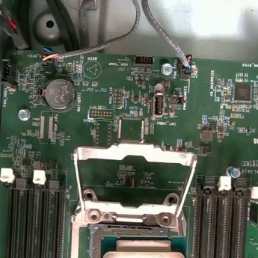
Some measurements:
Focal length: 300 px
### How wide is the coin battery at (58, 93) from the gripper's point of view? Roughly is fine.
0.02 meters.

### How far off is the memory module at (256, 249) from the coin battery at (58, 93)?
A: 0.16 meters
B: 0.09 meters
A: 0.16 meters

